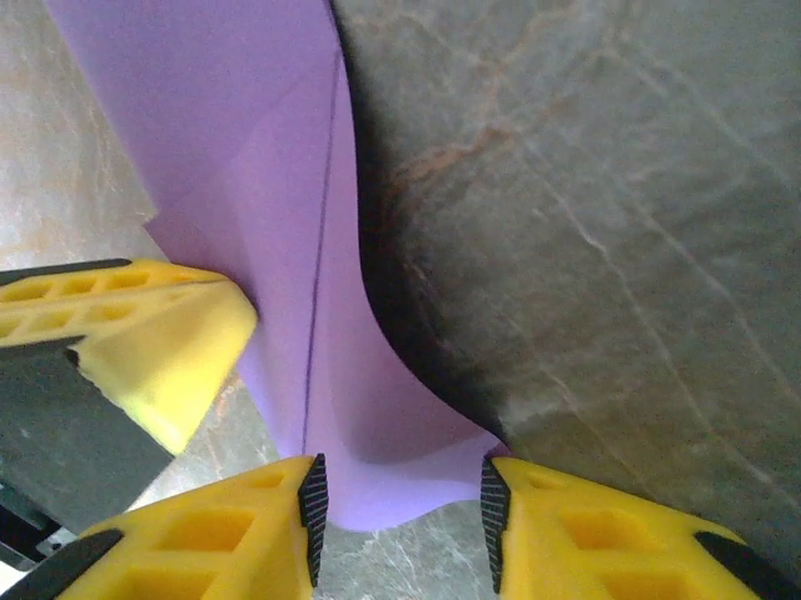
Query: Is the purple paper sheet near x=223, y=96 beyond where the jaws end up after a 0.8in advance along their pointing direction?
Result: yes
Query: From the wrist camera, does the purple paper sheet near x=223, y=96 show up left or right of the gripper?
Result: left
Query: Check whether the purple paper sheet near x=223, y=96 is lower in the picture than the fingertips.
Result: no
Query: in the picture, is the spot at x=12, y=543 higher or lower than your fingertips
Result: lower
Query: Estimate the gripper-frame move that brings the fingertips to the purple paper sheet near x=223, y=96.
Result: left 1.5in, up 2.6in, forward 1.7in
